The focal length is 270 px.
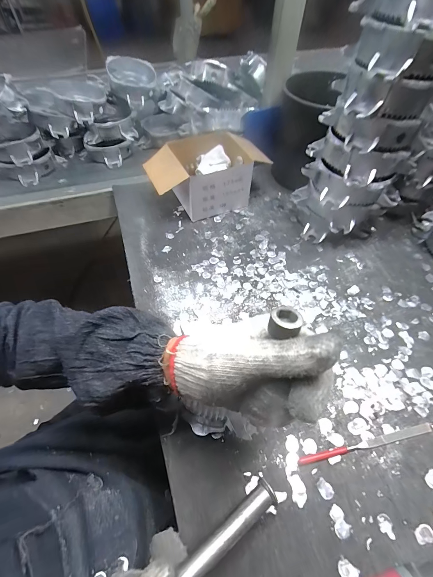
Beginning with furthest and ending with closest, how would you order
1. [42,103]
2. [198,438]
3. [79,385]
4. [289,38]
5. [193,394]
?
[42,103] > [289,38] > [198,438] > [79,385] > [193,394]

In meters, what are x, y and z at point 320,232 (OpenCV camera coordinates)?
(0.203, -0.109, 0.541)

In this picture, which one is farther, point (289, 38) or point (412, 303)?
point (289, 38)

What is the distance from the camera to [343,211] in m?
0.477

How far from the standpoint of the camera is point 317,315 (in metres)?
0.435

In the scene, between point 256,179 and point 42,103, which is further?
point 42,103

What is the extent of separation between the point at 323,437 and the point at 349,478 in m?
0.045

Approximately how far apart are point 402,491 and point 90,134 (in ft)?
3.128

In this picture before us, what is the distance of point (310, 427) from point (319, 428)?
11 millimetres

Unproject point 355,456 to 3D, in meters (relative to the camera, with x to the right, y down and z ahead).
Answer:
(0.162, 0.195, 0.319)

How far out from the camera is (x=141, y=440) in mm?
453

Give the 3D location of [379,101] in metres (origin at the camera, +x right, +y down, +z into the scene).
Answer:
(0.208, -0.239, 0.358)

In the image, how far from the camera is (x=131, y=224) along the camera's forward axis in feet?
1.812

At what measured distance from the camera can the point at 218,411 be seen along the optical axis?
0.302 m

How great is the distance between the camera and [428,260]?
0.510 metres

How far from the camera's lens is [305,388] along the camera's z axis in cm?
18.5

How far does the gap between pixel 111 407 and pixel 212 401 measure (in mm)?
106

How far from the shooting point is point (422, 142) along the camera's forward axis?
0.404 meters

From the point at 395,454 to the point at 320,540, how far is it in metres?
0.129

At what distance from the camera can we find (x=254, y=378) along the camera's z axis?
19.9 cm

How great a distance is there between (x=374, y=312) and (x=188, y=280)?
306 mm

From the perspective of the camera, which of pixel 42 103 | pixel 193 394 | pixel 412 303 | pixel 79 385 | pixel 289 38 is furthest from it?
pixel 42 103
